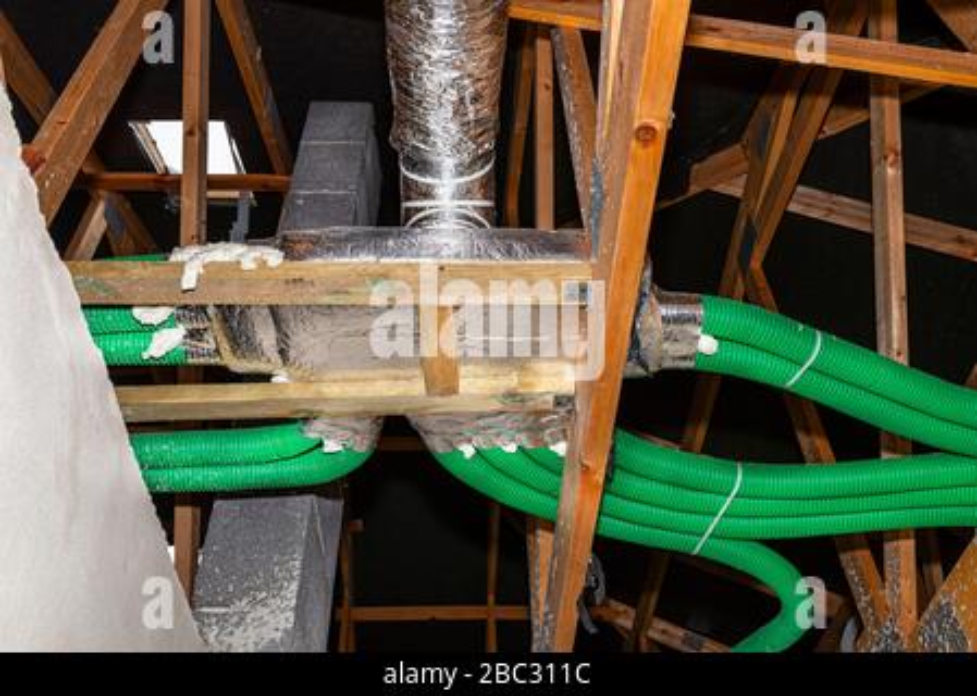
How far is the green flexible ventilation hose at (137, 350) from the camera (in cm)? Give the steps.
Endpoints: (100, 350), (184, 349)
Real size ≈ 15.5 cm
Size in pixels = √((184 - 100)² + (350 - 349)²) = 84 px
Focal length ≈ 1060 px
Distance from the camera = focal length · real size / size in pixels = 1060 · 15.5 / 84 = 195.6 cm
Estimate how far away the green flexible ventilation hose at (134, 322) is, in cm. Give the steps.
Endpoints: (86, 320), (176, 320)
Real size ≈ 16.5 cm
Size in pixels = 176 - 86 = 90 px
Distance from the camera = focal length · real size / size in pixels = 1060 · 16.5 / 90 = 194.3 cm
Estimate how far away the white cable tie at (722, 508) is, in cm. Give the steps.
Endpoints: (743, 465), (697, 555)
Real size ≈ 22.5 cm
Size in pixels = √((743 - 697)² + (555 - 465)²) = 101 px
Distance from the camera = focal length · real size / size in pixels = 1060 · 22.5 / 101 = 236.1 cm
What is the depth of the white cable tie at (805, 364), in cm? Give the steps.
Endpoints: (820, 331), (788, 389)
Real size ≈ 12.9 cm
Size in pixels = √((820 - 788)² + (389 - 331)²) = 66 px
Distance from the camera = focal length · real size / size in pixels = 1060 · 12.9 / 66 = 207.2 cm
